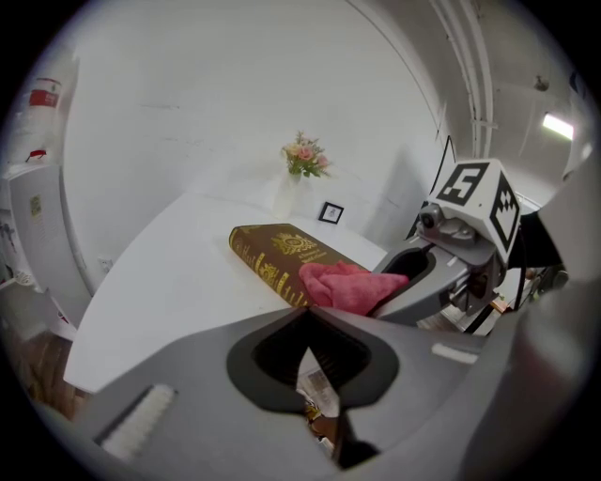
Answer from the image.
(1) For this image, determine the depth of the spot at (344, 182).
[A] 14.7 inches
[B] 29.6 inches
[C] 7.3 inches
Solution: [B] 29.6 inches
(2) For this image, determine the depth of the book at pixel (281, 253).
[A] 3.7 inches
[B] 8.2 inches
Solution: [B] 8.2 inches
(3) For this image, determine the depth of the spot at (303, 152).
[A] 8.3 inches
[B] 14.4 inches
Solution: [B] 14.4 inches
